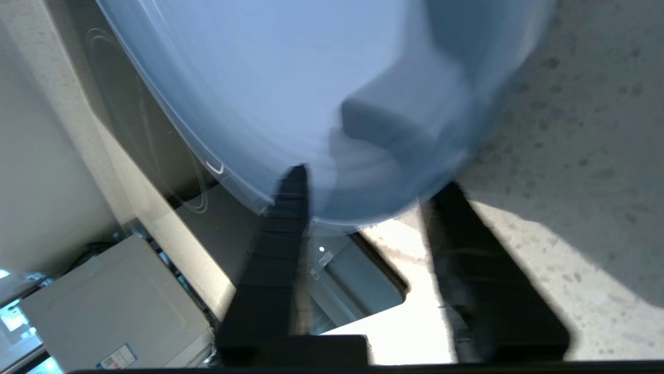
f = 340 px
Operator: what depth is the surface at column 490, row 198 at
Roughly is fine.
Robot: Roughly 12 centimetres.
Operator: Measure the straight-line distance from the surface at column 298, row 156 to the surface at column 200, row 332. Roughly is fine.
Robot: Roughly 87 centimetres.
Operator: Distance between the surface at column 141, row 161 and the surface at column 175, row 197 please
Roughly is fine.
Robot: Roughly 8 centimetres.
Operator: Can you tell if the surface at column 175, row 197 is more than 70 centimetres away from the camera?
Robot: Nope.
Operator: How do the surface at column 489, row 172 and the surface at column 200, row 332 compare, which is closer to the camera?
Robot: The surface at column 489, row 172.
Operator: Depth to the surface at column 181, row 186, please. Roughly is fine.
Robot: Roughly 39 centimetres.
